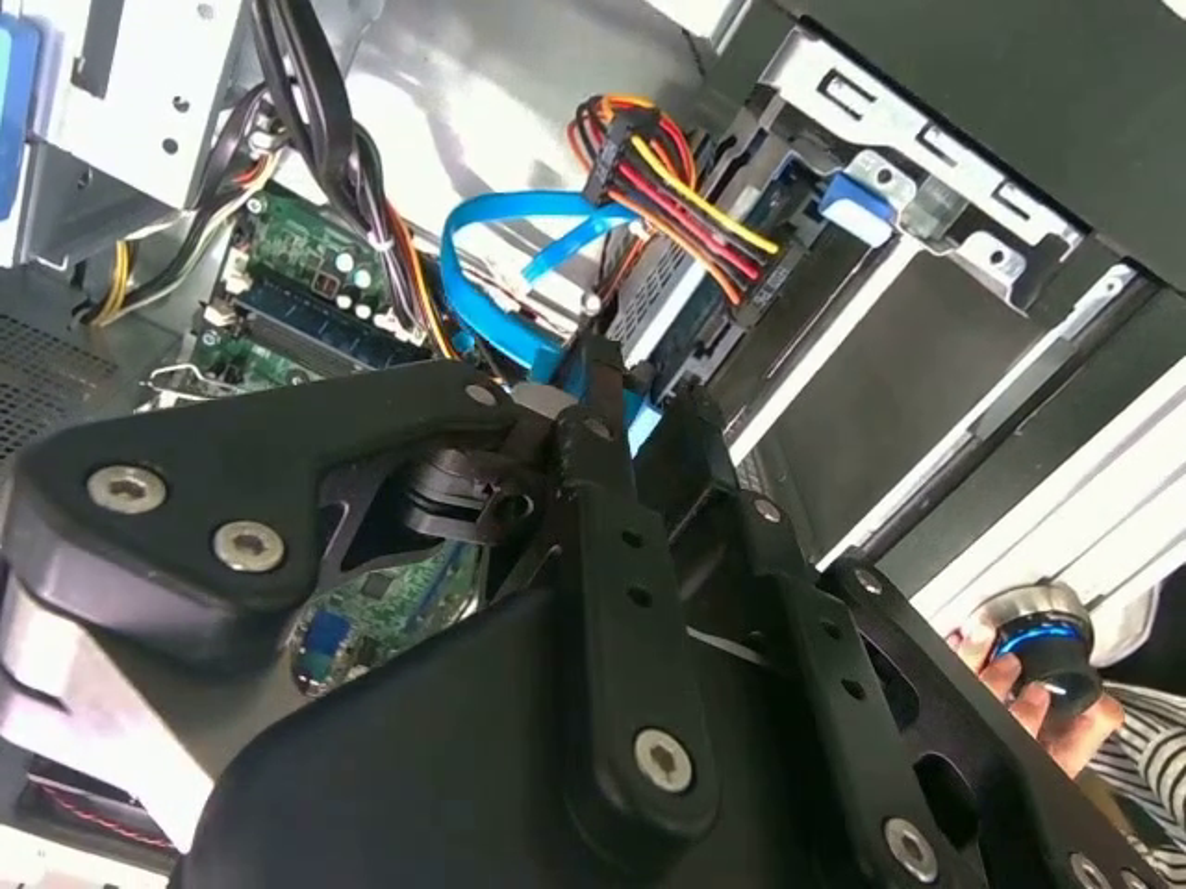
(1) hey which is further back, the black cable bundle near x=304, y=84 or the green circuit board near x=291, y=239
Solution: It would be the green circuit board.
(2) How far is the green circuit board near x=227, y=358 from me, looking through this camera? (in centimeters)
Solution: Looks like 35.1 cm.
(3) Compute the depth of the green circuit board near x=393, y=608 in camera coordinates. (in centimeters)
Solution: Maybe 43.7 cm.
